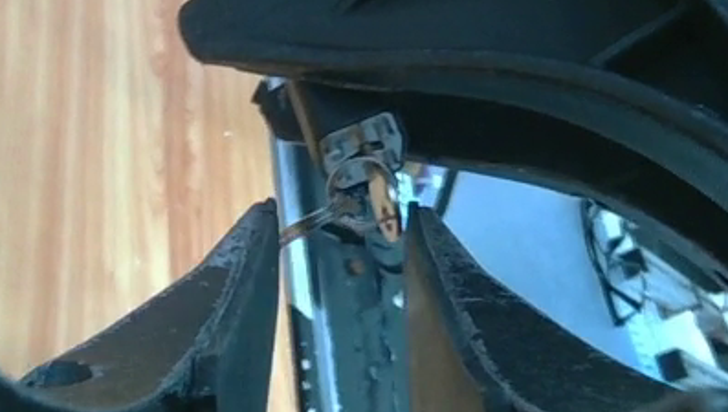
Query: Pixel (x=688, y=231) vs pixel (x=521, y=101): is the first one farther from the camera? Answer yes or no.
Result: Yes
Query: Does pixel (x=140, y=119) sit beyond the 70 centimetres mark from the camera? Answer yes or no.
Result: No
Query: Pixel (x=24, y=292) is less than 10 centimetres from camera, true? Answer yes or no.
Result: No
Query: How far is pixel (x=228, y=271) located from pixel (x=688, y=231)?
Result: 9.6 centimetres
Query: How much distance separates the camera from pixel (x=611, y=105)?
Result: 11.4 centimetres
